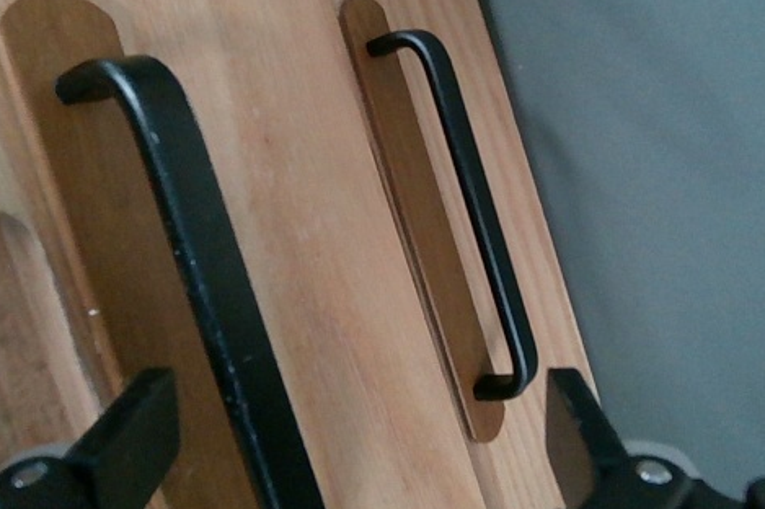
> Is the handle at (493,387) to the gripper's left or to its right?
Right
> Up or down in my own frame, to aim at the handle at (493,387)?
Down
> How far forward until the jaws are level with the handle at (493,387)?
Approx. 11.8 cm
